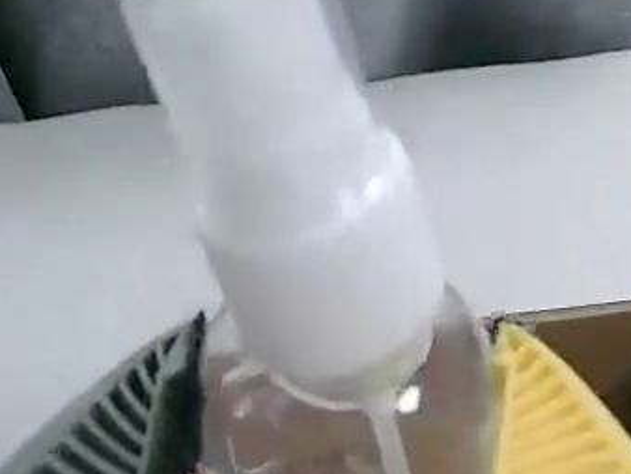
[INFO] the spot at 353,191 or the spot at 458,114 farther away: the spot at 458,114
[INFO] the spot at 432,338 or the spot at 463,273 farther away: the spot at 463,273
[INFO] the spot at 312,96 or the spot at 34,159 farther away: the spot at 34,159
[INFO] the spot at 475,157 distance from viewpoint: 34 centimetres
